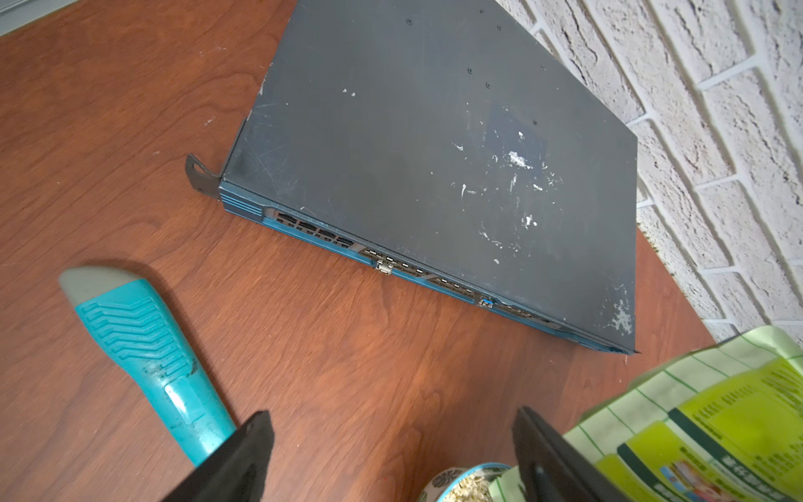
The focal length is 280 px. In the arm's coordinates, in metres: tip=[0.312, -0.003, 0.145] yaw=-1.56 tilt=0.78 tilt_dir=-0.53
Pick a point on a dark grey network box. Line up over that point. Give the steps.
Dark grey network box: pixel (425, 149)
Spot straight below the gripper: (314, 360)
Gap right in the picture ≈ 0.072 m
Gap up in the picture ≈ 0.156 m
Picture right, in the arm's axes = (cos(yaw), sin(yaw)) = (cos(-1.56), sin(-1.56)) = (0.011, -1.000)
Picture up, in the arm's axes = (-sin(yaw), cos(yaw)) = (1.000, 0.011)
Move = gap right · picture right + gap up · picture up = 0.072 · (0.011, -1.000) + 0.156 · (1.000, 0.011) = (0.157, -0.070) m
Target = tip + move = (0.312, -0.003) + (0.157, -0.070) = (0.469, -0.073) m
Length of the move = √(0.157² + (-0.070)²) = 0.172 m
Already lined up (within 0.02 m)? 0.172 ≥ 0.02, so no
